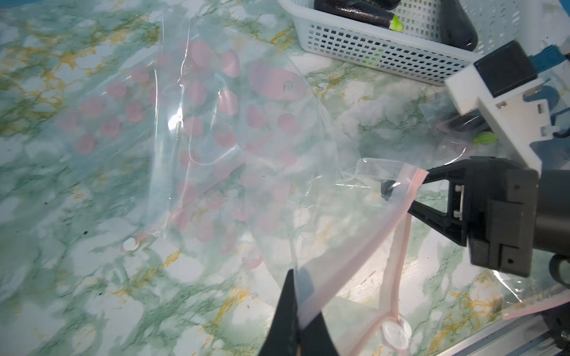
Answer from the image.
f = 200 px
Give me the range from the camera to the spot at pixel column 509, row 81. (in centimetres) Leave out the unit.
=> 14.3
I want to know how far the spot at pixel column 523, row 224 is from the spot at pixel column 509, row 81. (in centimetres) Leave out the unit.
=> 9.4
At what distance from the camera does the spot at pixel column 221, row 130 appear, in centimetres? Leave out the unit.
=> 31.7
